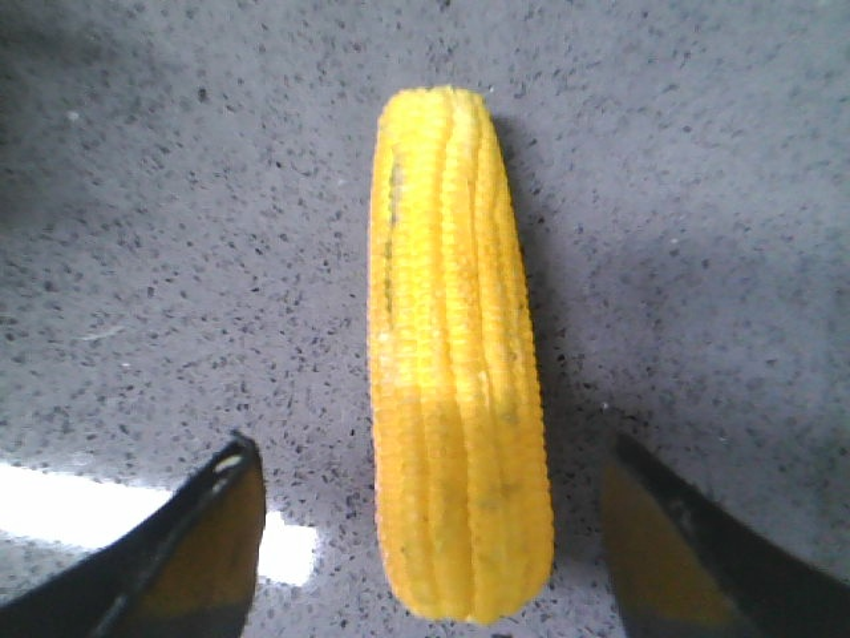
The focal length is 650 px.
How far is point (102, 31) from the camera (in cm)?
25.0
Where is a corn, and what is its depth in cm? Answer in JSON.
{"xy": [461, 481], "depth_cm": 17.2}
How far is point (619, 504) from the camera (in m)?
0.098
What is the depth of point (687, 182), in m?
0.240
